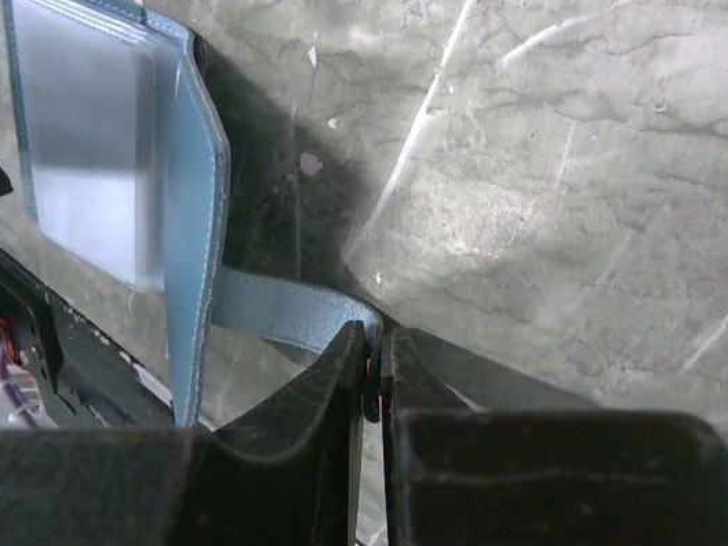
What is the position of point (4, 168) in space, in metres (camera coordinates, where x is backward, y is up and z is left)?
(-0.327, 0.061, 0.209)

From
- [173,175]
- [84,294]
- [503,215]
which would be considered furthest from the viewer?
[84,294]

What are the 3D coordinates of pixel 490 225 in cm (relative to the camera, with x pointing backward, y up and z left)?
(-12.2, 1.1, -2.9)

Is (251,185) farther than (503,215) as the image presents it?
Yes

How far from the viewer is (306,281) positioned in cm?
17.2

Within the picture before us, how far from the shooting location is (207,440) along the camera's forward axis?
3.4cm

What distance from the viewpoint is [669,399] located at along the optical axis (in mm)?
106

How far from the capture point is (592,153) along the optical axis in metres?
0.102

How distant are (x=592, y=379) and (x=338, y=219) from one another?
0.079 metres

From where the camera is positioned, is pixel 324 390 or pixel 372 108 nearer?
pixel 324 390

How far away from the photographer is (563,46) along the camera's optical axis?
9.9cm

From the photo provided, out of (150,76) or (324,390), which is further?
(150,76)

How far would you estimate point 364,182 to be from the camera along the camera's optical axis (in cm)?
14.3

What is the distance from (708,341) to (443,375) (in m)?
0.067

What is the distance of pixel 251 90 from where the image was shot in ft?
0.529

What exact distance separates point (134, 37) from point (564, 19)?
5.33 inches

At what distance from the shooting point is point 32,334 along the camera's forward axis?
0.358m

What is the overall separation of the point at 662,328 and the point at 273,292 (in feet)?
0.387

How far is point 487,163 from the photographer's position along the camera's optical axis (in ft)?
0.385

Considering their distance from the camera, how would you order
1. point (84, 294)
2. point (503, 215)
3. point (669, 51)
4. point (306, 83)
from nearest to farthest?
point (669, 51), point (503, 215), point (306, 83), point (84, 294)

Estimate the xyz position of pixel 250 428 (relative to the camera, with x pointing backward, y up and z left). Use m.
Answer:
(-0.078, -0.022, 0.016)

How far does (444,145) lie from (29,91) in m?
0.157

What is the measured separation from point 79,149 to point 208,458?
194mm
